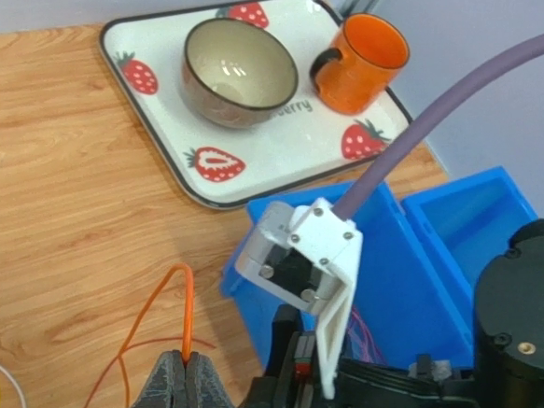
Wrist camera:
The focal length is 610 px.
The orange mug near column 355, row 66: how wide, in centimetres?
The span of the orange mug near column 355, row 66 from edge to edge is 8.2cm.

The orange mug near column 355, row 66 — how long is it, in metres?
Physically, the orange mug near column 355, row 66 is about 0.119m in length.

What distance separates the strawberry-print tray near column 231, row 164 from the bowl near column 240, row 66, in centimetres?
A straight line from the strawberry-print tray near column 231, row 164 to the bowl near column 240, row 66 would be 11.8cm long.

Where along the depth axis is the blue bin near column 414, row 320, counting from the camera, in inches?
The camera is separated from the blue bin near column 414, row 320 by 22.2in.

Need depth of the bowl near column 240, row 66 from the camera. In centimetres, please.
The z-distance from the camera to the bowl near column 240, row 66 is 68.5cm.

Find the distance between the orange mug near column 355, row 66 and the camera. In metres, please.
From the lens, the orange mug near column 355, row 66 is about 0.689m away.

